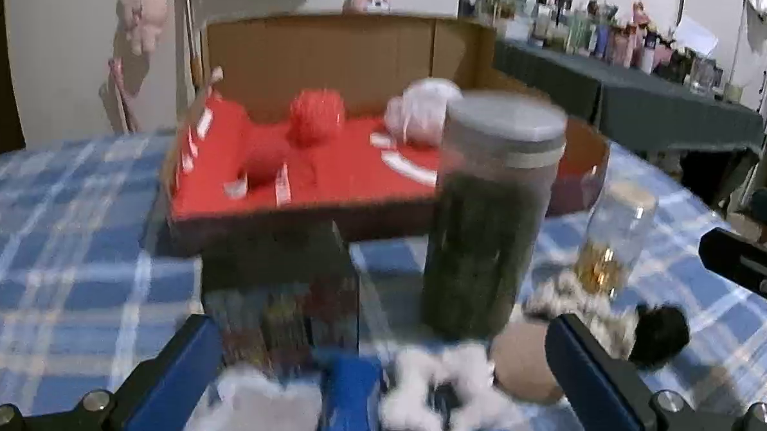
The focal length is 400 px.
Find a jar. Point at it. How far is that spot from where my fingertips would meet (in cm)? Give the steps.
Where the fingertips would meet: pixel (381, 307), depth ≈ 13.1 cm
Jar: pixel (501, 151), depth ≈ 15.4 cm
Forward = object depth − fingertip depth = 15.4 − 13.1 = 2.3 cm
Right of the fingertips ≈ 4.8 cm
Down from the fingertips ≈ -5.6 cm
Straight-line distance = √(forward² + right² + down²) = √(2.3² + 4.8² + (-5.6)²) = 7.7 cm
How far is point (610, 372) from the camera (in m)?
0.073
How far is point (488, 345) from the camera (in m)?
0.206
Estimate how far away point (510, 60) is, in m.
1.181
